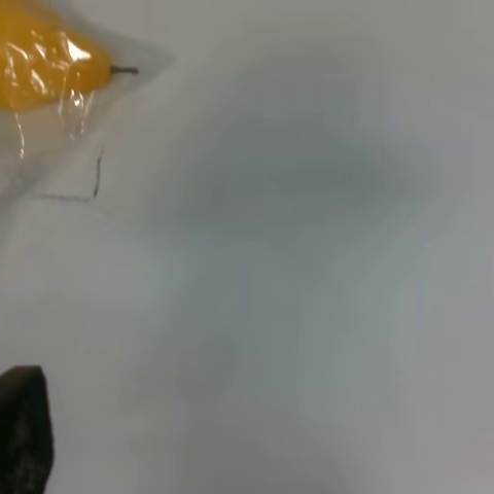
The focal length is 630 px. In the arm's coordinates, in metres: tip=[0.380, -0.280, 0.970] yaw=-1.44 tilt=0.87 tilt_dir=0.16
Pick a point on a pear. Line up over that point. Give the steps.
Pear: pixel (23, 58)
Going straight down, the gripper lands: below the image
Gap right in the image ≈ -0.159 m
Gap up in the image ≈ 0.272 m
Image right, in the arm's axes = (cos(yaw), sin(yaw)) = (cos(-1.44), sin(-1.44)) = (0.130, -0.991)
Image up, in the arm's axes = (-sin(yaw), cos(yaw)) = (0.991, 0.130)
Move = gap right * image right + gap up * image up = -0.159 * (0.130, -0.991) + 0.272 * (0.991, 0.130) = (0.249, 0.193) m
Target = tip + move = (0.380, -0.280) + (0.249, 0.193) = (0.629, -0.087) m
Length of the move = sqrt(0.249^2 + 0.193^2) = 0.315 m
Lined up to begin with (within 0.02 m)? 0.315 >= 0.02, so no
